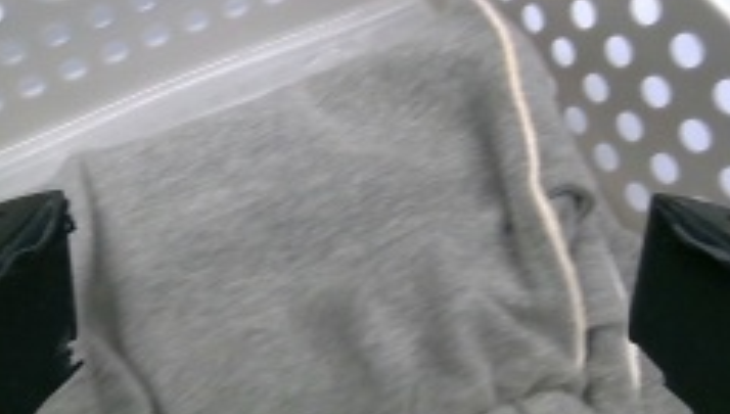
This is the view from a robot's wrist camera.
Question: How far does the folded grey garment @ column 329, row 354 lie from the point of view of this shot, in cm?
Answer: Maybe 16.4 centimeters.

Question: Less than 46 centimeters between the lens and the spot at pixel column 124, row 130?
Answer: yes

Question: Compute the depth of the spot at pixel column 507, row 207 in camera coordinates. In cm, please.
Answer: I'd estimate 17.4 centimeters.

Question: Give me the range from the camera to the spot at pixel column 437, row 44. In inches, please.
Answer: Roughly 8.0 inches from the viewpoint.

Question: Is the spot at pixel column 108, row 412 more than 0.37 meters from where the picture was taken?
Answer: no

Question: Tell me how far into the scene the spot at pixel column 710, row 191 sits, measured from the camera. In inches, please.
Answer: 6.9 inches from the camera.

